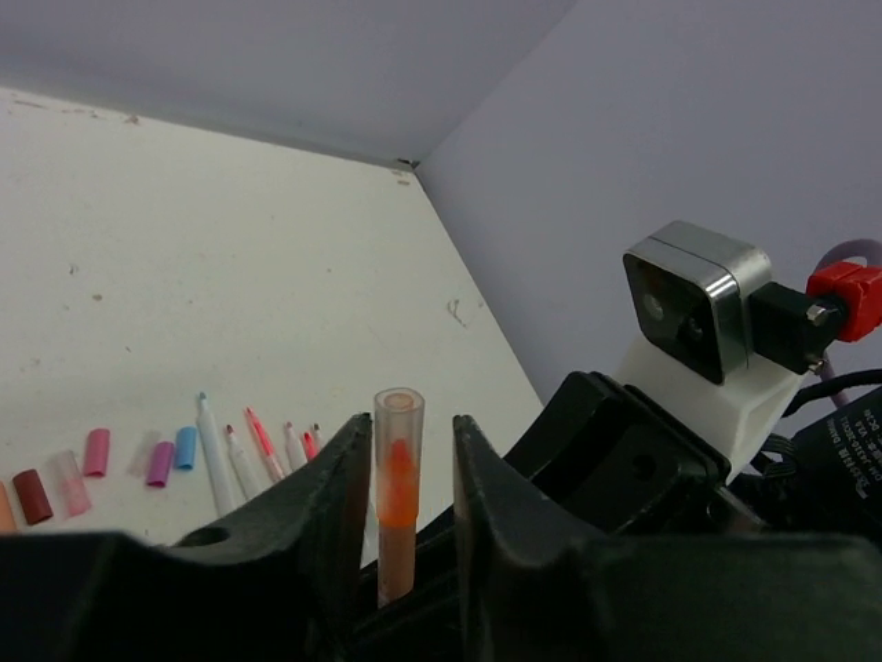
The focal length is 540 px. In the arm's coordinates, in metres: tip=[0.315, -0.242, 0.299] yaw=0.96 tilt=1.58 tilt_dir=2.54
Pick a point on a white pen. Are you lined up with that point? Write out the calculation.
White pen: at (237, 454)
Going straight down, the gripper lands at: (106, 635)
Gap right in the picture ~ 0.041 m
Gap up in the picture ~ 0.131 m
Picture right, in the arm's axes = (cos(yaw), sin(yaw)) = (cos(0.96), sin(0.96)) = (0.574, 0.819)
Picture up, in the arm's axes = (-sin(yaw), cos(yaw)) = (-0.819, 0.574)
Move = gap right * picture right + gap up * picture up = 0.041 * (0.574, 0.819) + 0.131 * (-0.819, 0.574) = (-0.084, 0.109) m
New position = tip + move = (0.315, -0.242) + (-0.084, 0.109) = (0.231, -0.133) m
Length of the move = sqrt((-0.084)**2 + 0.109**2) = 0.138 m
Lined up (within 0.02 m)? 0.138 >= 0.02, so no
